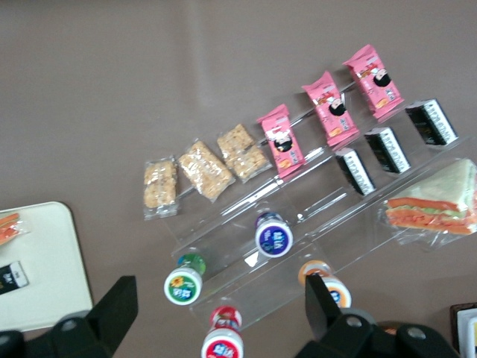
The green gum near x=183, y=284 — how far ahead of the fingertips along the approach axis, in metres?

0.266

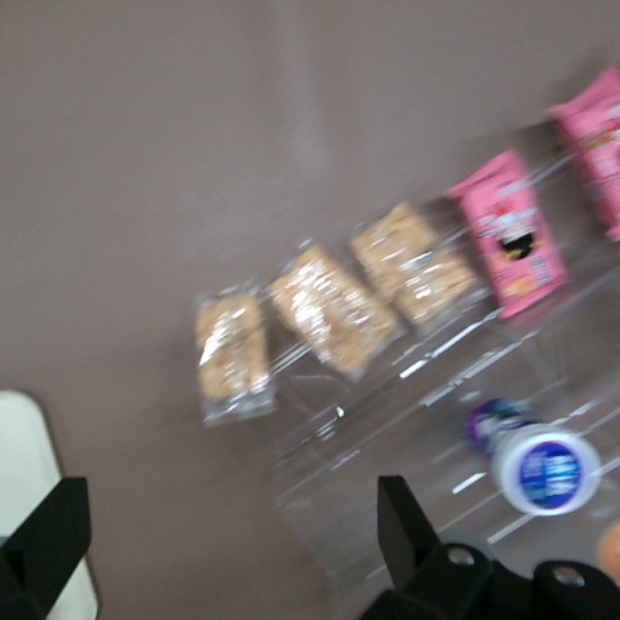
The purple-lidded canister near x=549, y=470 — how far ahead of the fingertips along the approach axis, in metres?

0.145

